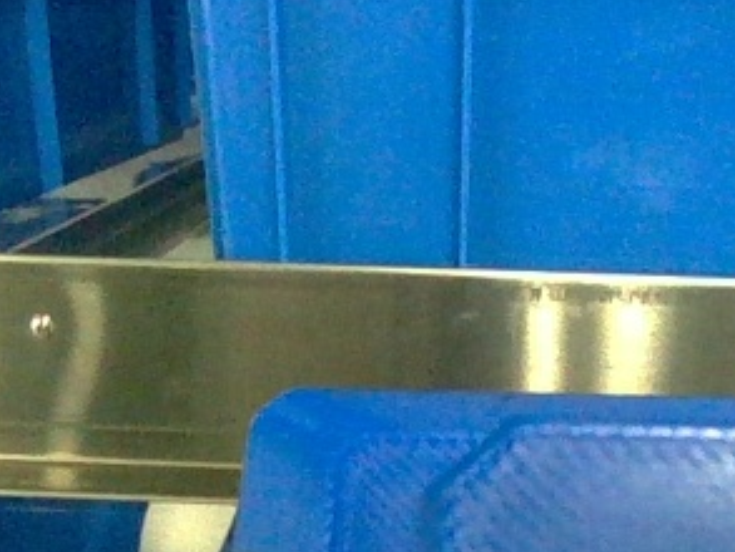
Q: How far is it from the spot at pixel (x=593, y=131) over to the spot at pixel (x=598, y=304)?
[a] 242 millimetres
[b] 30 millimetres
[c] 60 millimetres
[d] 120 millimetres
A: c
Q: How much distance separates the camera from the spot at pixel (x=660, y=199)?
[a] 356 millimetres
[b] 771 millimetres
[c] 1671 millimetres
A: a
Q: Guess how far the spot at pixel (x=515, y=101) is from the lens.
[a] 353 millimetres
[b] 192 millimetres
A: a
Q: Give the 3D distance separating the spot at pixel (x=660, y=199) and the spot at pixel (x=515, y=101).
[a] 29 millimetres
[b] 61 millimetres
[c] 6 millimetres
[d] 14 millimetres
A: b
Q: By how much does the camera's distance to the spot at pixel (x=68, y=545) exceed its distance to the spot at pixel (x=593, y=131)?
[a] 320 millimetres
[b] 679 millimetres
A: b
